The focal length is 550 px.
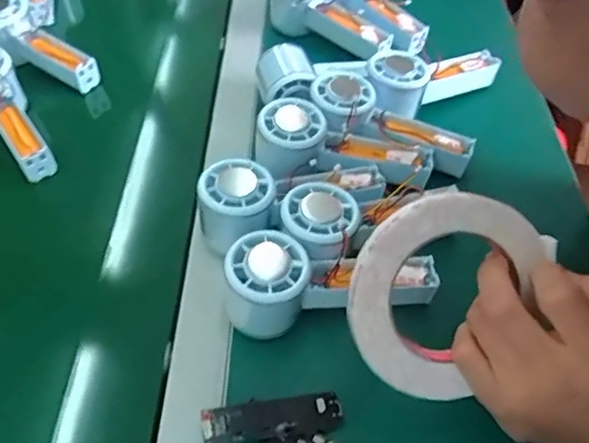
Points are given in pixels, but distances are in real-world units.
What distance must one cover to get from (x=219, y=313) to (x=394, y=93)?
25.1 centimetres

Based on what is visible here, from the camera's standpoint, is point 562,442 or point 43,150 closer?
point 562,442

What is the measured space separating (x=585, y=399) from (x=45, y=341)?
1.266 meters

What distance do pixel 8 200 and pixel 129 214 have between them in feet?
0.956

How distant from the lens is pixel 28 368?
4.106 ft

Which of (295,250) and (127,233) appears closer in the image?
(295,250)

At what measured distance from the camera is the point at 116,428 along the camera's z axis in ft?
4.400

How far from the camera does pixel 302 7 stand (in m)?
0.613

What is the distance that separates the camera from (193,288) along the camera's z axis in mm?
430

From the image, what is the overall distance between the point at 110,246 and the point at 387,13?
1075 mm

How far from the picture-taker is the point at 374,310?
309mm

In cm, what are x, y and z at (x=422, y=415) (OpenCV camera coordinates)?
(8.4, 12.7, 36.3)

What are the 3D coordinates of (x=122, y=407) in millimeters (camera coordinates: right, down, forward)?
(-429, 462, 1372)

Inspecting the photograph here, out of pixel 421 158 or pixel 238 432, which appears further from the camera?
pixel 421 158

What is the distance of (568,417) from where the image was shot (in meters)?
0.289

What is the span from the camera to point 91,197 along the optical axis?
1447 millimetres

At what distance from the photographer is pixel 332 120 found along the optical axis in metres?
0.473

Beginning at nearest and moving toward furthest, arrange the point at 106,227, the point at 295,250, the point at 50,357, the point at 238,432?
the point at 238,432 → the point at 295,250 → the point at 50,357 → the point at 106,227

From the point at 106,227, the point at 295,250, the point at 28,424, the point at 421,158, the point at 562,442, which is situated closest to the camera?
the point at 562,442

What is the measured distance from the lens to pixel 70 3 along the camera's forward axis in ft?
2.447

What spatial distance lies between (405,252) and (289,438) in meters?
0.143

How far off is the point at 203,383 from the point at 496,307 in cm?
20.4

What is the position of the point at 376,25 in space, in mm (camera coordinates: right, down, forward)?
(88, -210, 593)
